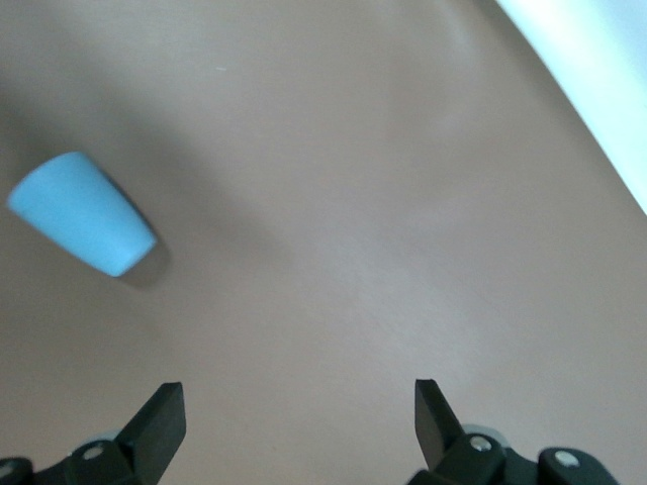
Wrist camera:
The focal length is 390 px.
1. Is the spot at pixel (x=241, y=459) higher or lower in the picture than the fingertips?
lower
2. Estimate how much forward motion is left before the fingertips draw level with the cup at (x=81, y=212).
17.3 cm
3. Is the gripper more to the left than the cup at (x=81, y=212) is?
no
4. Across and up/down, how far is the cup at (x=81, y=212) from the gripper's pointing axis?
left: 19.3 cm and up: 6.7 cm
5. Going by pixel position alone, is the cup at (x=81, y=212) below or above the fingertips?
above
